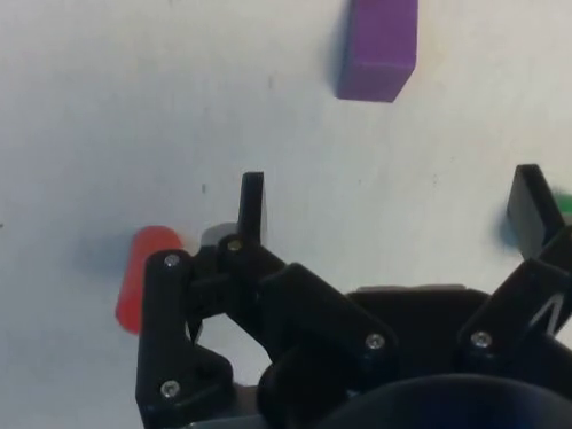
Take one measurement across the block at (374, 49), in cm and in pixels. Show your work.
Real span: about 3.0 cm
Edge pixels: (347, 47), (415, 52)
Span in pixels = sqrt((415 - 347)^2 + (52 - 47)^2) = 68 px
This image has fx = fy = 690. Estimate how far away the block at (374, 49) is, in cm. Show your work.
Depth = focal length * real span / span in pixels = 690 * 3.0 / 68 = 30.4 cm
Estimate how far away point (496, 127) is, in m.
0.363
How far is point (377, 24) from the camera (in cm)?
30.8
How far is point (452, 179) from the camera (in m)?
0.380
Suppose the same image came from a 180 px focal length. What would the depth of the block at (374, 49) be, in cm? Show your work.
Depth = focal length * real span / span in pixels = 180 * 3.0 / 68 = 7.9 cm
